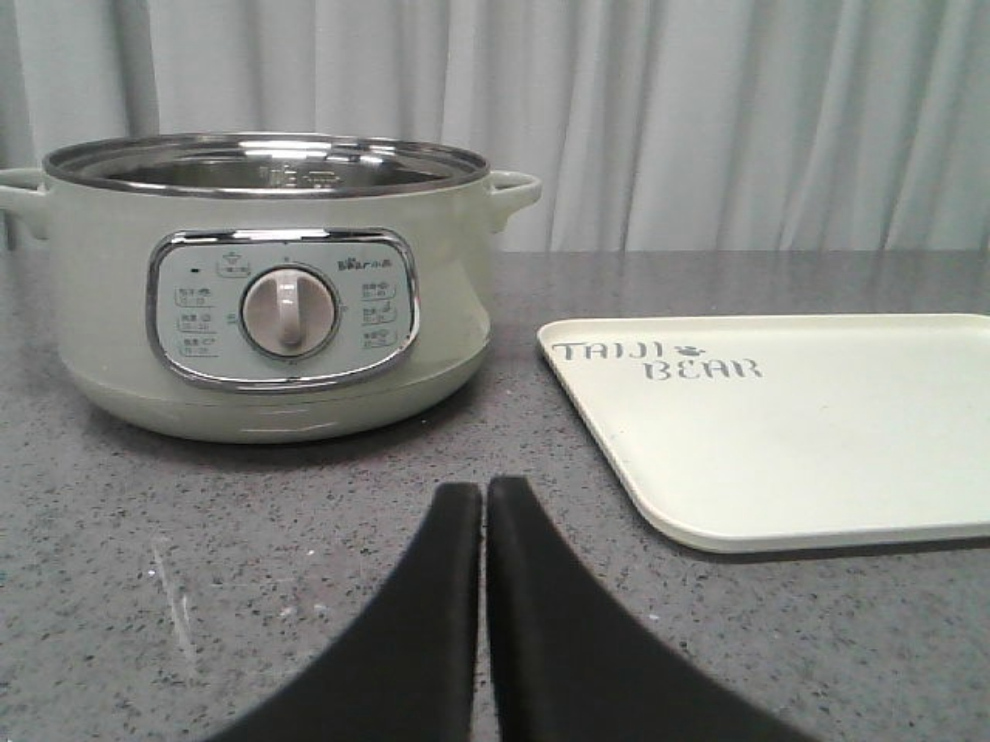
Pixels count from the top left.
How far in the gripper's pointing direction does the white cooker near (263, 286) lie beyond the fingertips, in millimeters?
217 millimeters.
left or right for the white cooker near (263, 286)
Left.
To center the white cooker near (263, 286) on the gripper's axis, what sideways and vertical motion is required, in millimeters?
Left by 89 millimeters and down by 28 millimeters.
